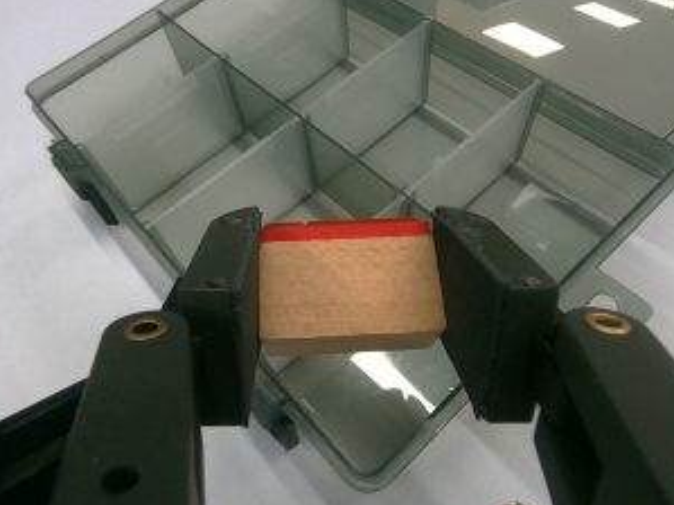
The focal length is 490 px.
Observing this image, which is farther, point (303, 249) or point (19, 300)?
point (19, 300)

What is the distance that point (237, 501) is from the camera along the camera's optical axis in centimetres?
14.5

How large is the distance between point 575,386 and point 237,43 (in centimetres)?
17.2

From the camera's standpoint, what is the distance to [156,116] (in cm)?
18.2

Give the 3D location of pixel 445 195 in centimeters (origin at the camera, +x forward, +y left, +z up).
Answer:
(16.6, -3.6, 1.9)

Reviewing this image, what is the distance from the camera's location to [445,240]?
9.4cm

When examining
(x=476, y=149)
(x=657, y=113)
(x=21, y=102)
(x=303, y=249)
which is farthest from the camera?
(x=21, y=102)

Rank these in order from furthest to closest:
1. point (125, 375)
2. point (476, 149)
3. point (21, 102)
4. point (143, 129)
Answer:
1. point (21, 102)
2. point (143, 129)
3. point (476, 149)
4. point (125, 375)

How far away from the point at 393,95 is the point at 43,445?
171mm

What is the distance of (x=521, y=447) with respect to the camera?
14.7cm

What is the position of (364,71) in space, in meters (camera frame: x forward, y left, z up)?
(0.174, -0.009, 0.064)

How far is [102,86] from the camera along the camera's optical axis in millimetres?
202

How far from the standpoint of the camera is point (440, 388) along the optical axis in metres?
0.158

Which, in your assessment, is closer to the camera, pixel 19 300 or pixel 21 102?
pixel 19 300

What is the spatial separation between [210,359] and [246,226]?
28 mm

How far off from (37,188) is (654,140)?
0.779ft

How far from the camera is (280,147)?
16.8cm

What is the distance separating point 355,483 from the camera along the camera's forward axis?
0.109m

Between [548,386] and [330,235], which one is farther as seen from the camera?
[330,235]

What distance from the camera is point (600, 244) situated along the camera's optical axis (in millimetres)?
131

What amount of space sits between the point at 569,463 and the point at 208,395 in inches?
2.06

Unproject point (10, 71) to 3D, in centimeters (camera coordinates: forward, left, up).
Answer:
(26.1, 18.1, 10.0)
